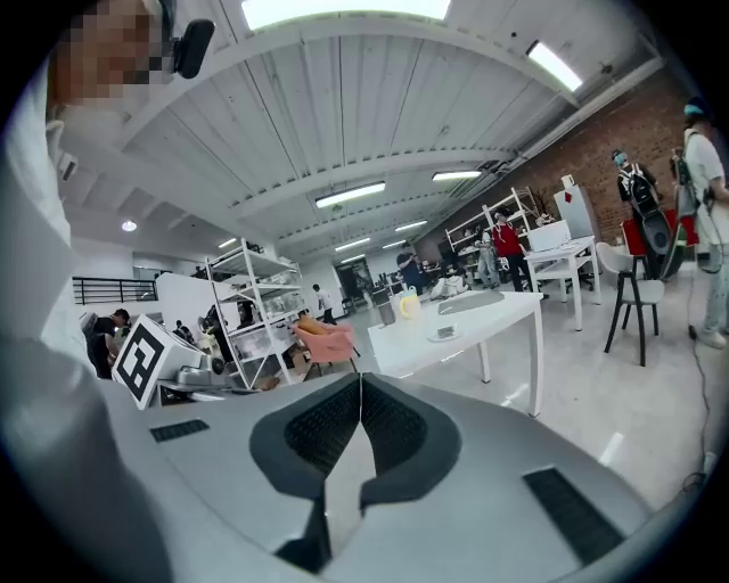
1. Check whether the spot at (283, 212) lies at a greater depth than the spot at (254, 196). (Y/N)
Y.
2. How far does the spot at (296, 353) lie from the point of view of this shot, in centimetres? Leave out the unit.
215
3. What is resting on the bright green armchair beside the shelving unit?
The armchair is pink; an orange-brown item rests on it.
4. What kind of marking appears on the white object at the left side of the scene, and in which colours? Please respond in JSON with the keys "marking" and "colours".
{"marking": "square fiducial-style marker", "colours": ["black", "white"]}
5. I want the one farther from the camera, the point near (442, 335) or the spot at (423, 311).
spot at (423, 311)
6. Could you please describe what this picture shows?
The picture shows a fisheye view, past a gripper's dark jaws, of a spacious indoor workspace with tables, chairs, shelving and several people.
